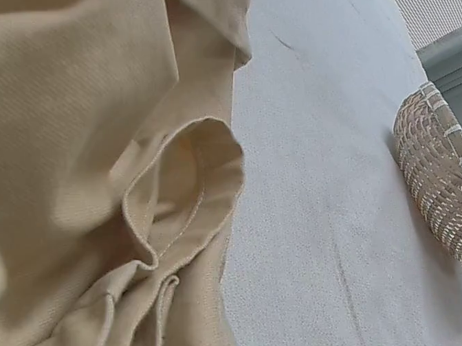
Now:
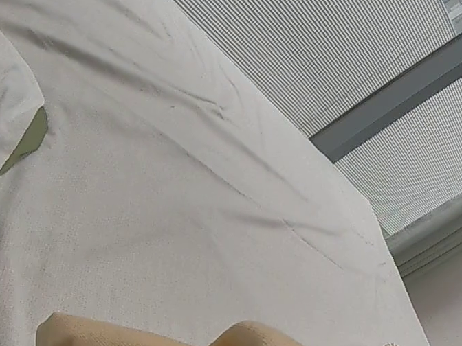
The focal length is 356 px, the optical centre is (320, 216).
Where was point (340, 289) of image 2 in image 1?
[364, 34]
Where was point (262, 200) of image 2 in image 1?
out of view
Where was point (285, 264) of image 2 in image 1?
out of view
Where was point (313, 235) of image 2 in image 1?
out of view
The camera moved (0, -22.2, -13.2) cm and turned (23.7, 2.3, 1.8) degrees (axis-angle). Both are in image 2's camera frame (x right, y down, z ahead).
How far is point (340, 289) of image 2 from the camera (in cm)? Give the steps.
Same point in image 1: (364, 34)
Lens distortion: too large to triangulate
Depth by eye ≈ 78.7 cm
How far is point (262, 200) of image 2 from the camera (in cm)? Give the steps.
Same point in image 1: out of view, so can't triangulate
Depth by eye ≈ 69.1 cm
